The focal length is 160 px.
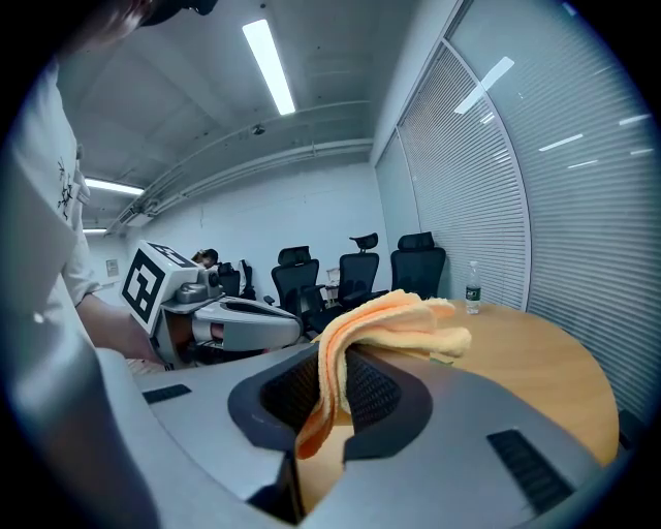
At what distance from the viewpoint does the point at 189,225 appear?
2984 mm

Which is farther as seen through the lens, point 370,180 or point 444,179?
point 370,180

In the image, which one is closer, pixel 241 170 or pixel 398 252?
pixel 398 252

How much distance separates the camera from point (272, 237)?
2.936 m

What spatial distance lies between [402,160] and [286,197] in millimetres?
2187

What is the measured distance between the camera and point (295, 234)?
2.918 metres

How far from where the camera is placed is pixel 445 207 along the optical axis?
1.088 metres

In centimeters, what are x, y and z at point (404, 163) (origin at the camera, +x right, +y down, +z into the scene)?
(83.4, -119.2, 155.5)

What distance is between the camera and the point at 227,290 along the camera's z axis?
1932 millimetres

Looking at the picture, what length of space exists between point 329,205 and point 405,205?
58.55 inches

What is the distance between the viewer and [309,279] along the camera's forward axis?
5.569ft

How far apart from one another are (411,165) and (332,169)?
5.973 ft

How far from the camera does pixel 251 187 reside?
9.516 feet

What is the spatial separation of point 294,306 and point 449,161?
6.296 feet

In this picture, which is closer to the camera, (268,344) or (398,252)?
(268,344)

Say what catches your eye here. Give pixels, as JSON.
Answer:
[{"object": "yellow cloth", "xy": [397, 316]}]

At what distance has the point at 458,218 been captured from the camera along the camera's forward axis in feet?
3.192

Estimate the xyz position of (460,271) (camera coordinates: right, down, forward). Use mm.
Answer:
(999, 48, 1034)
